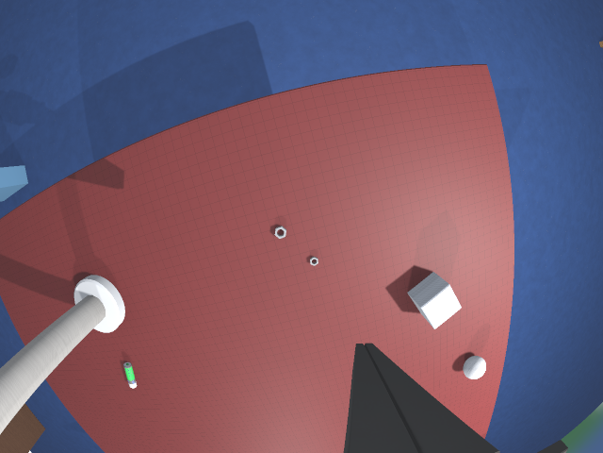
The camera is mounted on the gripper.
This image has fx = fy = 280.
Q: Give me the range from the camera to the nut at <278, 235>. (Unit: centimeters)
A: Approx. 33.6 cm
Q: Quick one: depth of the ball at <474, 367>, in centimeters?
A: Approx. 37.3 cm
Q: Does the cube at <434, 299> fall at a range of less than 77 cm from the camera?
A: Yes
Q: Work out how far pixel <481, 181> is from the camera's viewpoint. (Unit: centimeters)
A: Approx. 34.0 cm
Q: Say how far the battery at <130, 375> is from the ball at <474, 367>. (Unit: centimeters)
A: Approx. 57.2 cm
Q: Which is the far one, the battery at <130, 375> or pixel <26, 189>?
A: Pixel <26, 189>
